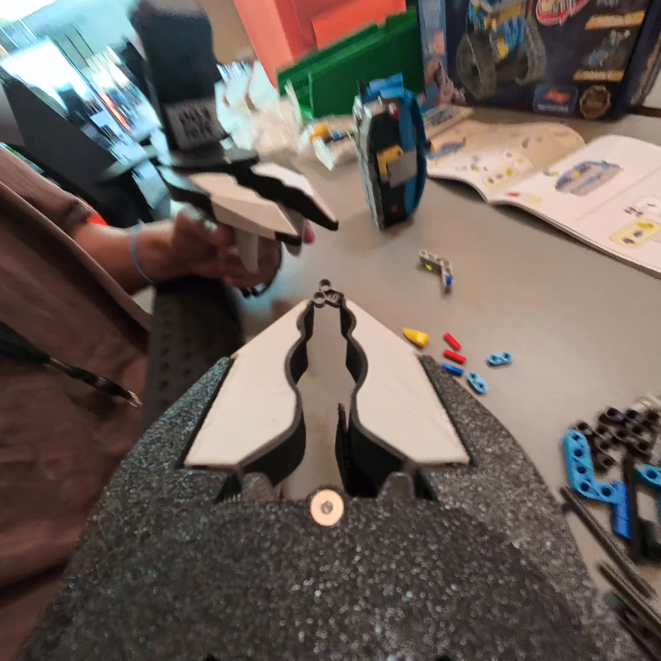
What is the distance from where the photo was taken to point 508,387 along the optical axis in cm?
18.2

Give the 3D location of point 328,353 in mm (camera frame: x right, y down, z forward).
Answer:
(-2, 20, 242)

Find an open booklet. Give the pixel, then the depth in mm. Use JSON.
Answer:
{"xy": [536, 186], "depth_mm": 272}

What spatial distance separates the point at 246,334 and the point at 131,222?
1176 mm

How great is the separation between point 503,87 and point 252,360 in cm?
53.4

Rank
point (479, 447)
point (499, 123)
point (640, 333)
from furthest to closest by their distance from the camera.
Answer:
point (499, 123), point (640, 333), point (479, 447)

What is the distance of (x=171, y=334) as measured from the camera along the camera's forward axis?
289mm

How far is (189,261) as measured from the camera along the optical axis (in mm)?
285

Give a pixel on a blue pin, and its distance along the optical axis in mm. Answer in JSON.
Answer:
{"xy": [448, 280], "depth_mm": 235}

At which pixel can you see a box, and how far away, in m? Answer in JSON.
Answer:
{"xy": [536, 53], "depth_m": 0.335}

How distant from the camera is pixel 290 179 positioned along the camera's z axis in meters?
0.195

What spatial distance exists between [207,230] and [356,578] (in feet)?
0.745

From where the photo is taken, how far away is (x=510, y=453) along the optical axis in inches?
2.56

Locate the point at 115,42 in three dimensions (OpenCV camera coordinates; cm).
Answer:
(-300.9, -402.9, 387.5)

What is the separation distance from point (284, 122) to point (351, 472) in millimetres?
620

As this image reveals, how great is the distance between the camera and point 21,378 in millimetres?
223

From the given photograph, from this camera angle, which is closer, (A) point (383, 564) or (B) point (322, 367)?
(A) point (383, 564)

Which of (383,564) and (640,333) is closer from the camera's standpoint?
(383,564)

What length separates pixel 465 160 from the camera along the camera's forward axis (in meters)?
0.337

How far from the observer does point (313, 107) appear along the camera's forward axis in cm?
48.4
